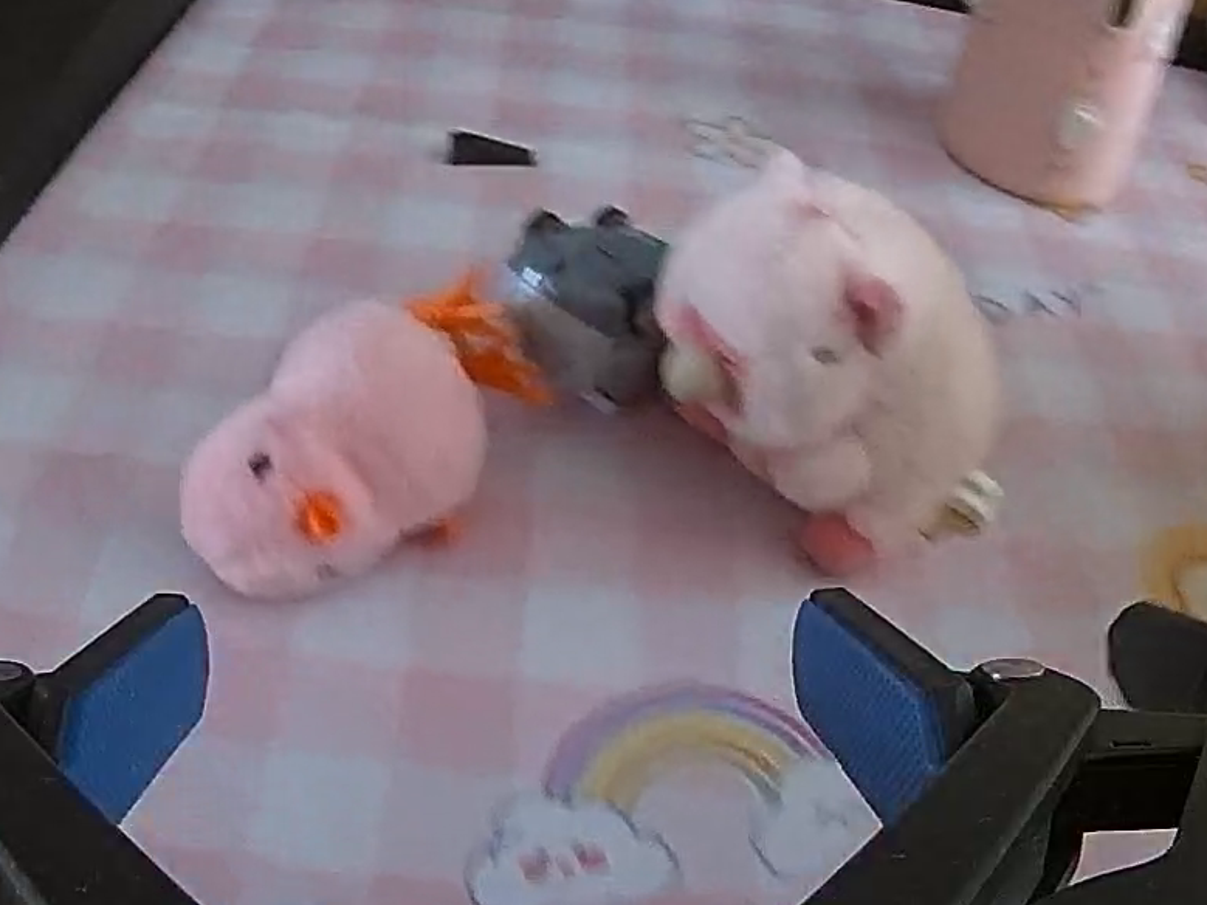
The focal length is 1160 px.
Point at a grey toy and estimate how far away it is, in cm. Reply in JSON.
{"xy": [580, 302], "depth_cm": 29.6}
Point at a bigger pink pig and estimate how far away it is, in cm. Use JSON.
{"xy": [828, 372], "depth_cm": 24.2}
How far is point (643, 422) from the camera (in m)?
0.33
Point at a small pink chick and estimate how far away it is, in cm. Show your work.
Location: (332, 450)
Edges: (222, 582), (454, 350)
Apparent size = √((454 − 222)² + (582 − 350)²) = 328 px
Real size ≈ 7.7 cm
Depth = focal length × real size ÷ apparent size = 1160 × 7.7 ÷ 328 = 27.2 cm
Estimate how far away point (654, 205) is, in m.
0.41
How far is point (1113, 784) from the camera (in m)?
0.08
